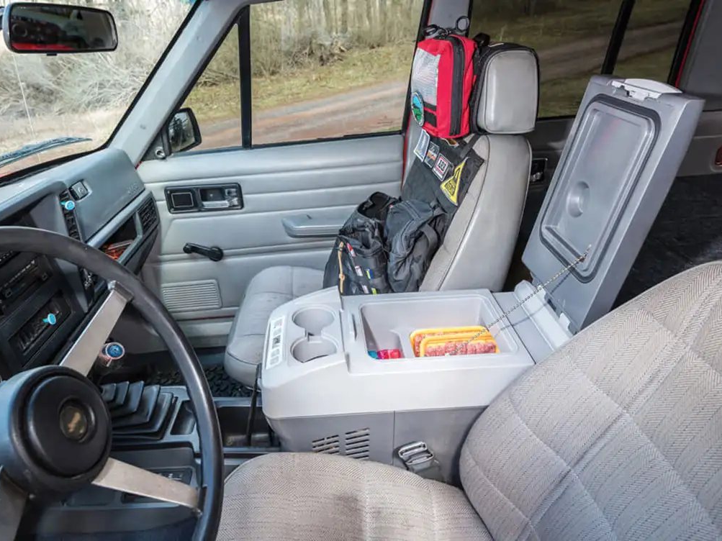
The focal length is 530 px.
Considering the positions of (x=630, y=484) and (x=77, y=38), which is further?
(x=77, y=38)

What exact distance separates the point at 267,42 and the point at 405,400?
1.53 m

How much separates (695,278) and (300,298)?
3.13 ft

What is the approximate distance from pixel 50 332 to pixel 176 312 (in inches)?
40.3

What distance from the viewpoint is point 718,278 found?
0.81 meters

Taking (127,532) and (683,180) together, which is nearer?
(127,532)

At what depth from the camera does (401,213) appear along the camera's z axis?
1.70m

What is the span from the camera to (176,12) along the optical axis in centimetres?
190

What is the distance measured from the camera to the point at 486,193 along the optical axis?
1.44 metres

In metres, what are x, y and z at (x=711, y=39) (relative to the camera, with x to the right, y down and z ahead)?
(1.60, -1.05, 2.41)

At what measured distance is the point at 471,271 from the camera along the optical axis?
1506 millimetres

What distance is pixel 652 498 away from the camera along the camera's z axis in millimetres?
766

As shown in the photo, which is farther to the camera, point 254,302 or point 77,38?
point 254,302

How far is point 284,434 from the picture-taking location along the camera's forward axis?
1.25m

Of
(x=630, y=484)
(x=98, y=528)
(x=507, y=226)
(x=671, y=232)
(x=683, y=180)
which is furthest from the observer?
(x=683, y=180)

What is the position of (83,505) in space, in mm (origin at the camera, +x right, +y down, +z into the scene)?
(-660, 559, 1244)

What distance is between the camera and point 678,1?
2.52m

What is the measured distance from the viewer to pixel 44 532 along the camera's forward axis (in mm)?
1231

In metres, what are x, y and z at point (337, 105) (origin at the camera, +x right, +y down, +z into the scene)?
(-0.11, -0.77, 2.44)

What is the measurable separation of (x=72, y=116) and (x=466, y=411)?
178 cm

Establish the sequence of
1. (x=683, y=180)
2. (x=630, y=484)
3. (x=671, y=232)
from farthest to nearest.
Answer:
(x=683, y=180)
(x=671, y=232)
(x=630, y=484)

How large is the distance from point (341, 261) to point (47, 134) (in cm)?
111

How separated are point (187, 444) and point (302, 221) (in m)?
1.04
